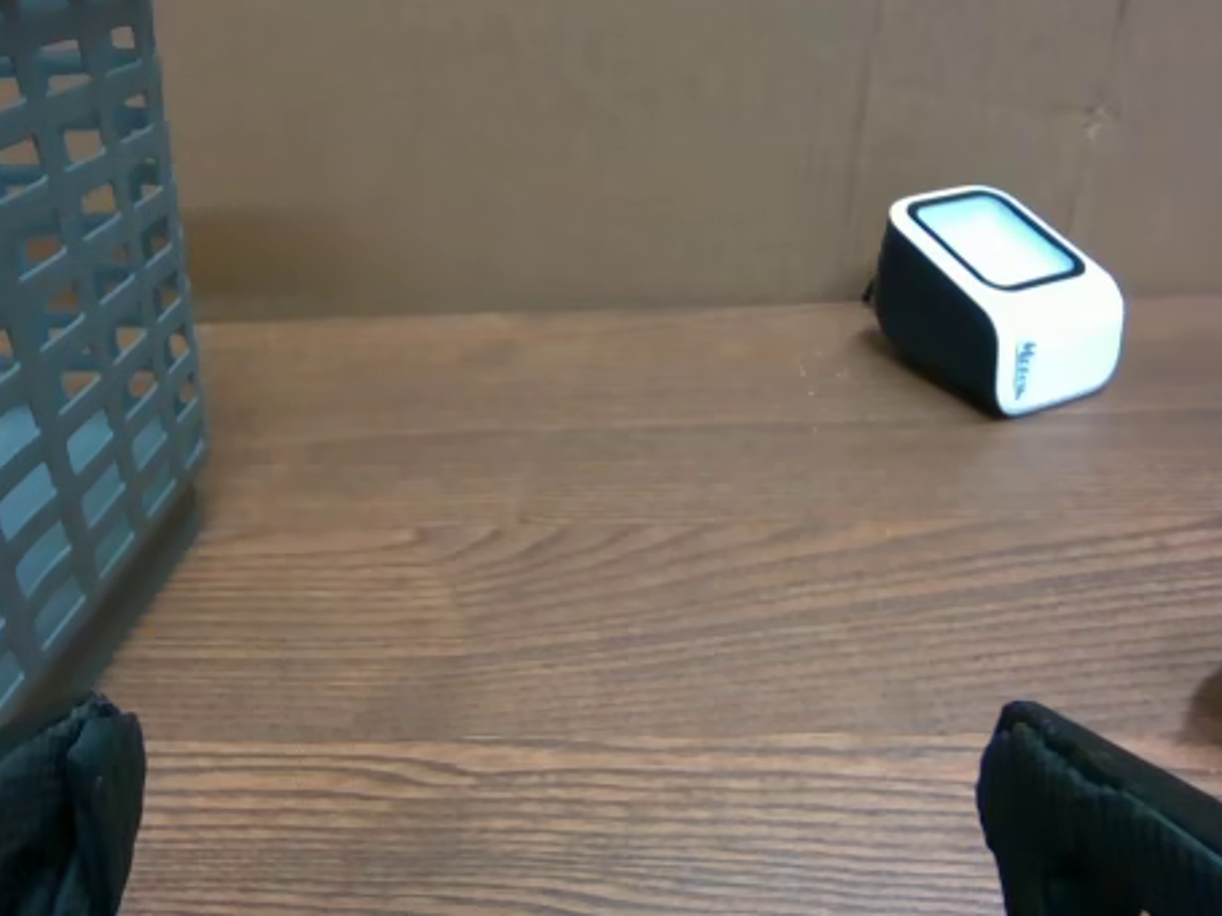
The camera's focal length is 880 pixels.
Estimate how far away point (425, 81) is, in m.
0.565
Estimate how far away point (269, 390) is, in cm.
54.1
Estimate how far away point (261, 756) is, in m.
0.301
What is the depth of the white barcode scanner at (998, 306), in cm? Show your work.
Real size ≈ 14.7 cm
Edge pixels: (885, 231), (1109, 380)
Size in pixels = √((1109 − 885)² + (380 − 231)²) = 269 px
Distance from the camera = focal length × real size / size in pixels = 880 × 14.7 / 269 = 48.1 cm
